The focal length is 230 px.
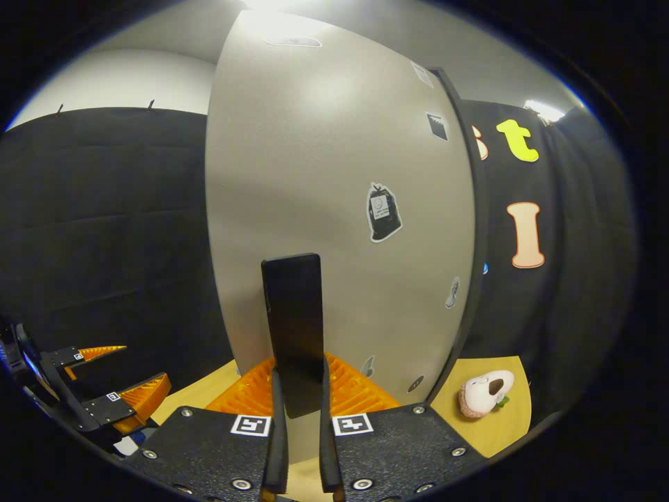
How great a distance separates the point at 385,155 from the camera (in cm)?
15.1

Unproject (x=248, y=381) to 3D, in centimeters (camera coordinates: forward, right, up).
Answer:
(10.0, -4.6, -8.5)

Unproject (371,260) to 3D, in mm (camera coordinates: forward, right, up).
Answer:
(155, 26, -7)

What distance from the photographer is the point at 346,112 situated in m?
0.135

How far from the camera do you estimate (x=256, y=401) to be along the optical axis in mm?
82

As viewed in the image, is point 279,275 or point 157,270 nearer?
point 279,275

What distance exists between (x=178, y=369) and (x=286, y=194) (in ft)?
3.478

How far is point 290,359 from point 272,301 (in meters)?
0.046

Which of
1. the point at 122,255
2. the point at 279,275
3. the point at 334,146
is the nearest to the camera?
the point at 279,275

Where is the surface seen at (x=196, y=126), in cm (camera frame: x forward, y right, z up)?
(60.4, -50.2, 55.4)

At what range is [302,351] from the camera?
4.77 inches

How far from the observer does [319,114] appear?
0.126 m

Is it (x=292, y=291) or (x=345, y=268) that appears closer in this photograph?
(x=292, y=291)

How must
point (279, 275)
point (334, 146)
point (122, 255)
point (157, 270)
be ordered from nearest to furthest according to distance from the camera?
point (279, 275), point (334, 146), point (122, 255), point (157, 270)

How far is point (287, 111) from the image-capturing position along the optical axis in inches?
4.61

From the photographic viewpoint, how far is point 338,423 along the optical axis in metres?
0.061

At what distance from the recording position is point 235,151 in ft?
0.352

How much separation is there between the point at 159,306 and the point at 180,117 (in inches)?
32.99

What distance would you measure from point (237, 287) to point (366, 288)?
8.8 centimetres

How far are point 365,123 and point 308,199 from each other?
86mm

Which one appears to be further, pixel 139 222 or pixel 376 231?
pixel 139 222

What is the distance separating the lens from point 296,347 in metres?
0.119
